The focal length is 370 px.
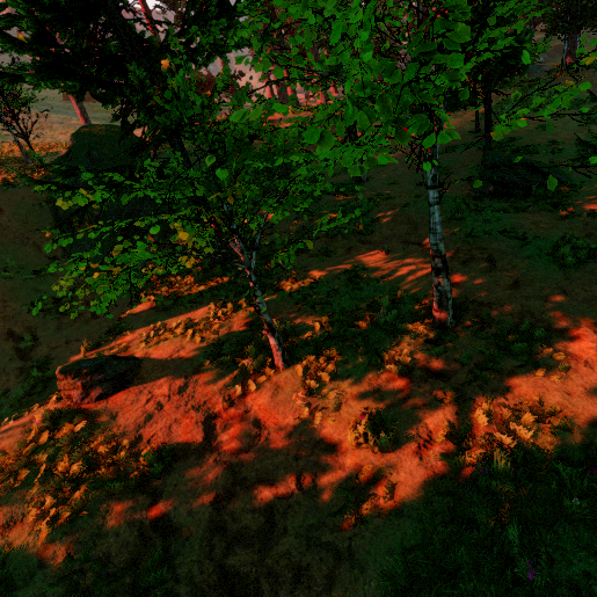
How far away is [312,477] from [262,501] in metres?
0.76

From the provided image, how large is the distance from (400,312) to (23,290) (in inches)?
472

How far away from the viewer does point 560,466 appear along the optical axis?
4097mm

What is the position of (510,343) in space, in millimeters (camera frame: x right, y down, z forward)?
(3672, 771, 6226)

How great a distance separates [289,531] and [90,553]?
2652mm

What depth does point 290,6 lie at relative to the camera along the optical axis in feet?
14.2

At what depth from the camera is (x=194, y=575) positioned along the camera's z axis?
15.8 feet

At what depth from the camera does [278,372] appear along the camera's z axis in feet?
24.6

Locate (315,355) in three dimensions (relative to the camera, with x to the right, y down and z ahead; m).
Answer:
(0.38, 1.14, 7.59)

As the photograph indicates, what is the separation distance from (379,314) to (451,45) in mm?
5185

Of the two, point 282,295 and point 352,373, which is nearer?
point 352,373

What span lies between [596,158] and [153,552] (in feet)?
23.9

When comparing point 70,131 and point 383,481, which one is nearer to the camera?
point 383,481

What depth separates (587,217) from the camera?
32.0ft

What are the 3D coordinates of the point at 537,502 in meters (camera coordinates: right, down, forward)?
(2.76, 2.34, 4.23)

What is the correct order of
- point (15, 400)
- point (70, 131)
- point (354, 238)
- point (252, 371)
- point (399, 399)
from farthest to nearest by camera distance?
point (70, 131)
point (354, 238)
point (15, 400)
point (252, 371)
point (399, 399)

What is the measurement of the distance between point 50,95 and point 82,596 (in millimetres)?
73512

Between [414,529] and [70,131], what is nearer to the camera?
[414,529]

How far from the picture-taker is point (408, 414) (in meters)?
5.83

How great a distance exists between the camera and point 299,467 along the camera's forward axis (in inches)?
224

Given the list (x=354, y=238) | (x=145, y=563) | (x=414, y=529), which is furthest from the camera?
(x=354, y=238)

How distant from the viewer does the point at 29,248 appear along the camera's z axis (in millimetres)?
13299

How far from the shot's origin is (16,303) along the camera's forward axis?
1224cm
